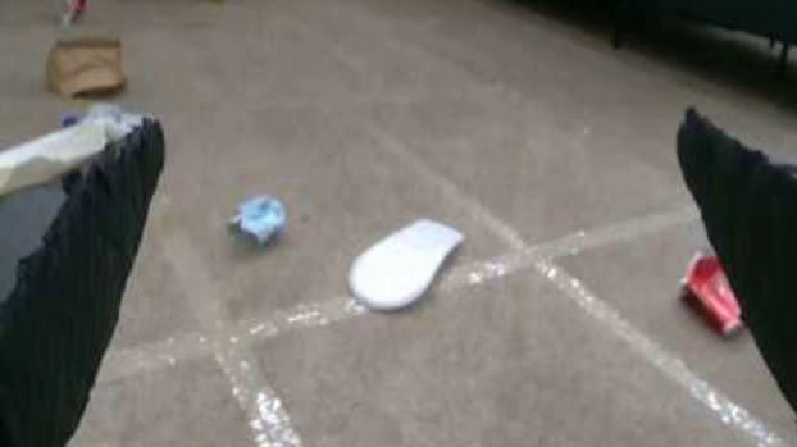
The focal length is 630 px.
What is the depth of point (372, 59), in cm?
193.7
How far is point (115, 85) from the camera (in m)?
1.358
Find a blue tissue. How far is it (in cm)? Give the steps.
Location: (260, 218)
Endpoints: (240, 205), (281, 230)
Apparent size = sqrt((281 - 240)^2 + (230 - 205)^2) = 48 px
Physical size: about 7.3 cm
Distance from the camera = focal length * physical size / apparent size = 630 * 7.3 / 48 = 95.8 cm
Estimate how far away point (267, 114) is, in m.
1.407
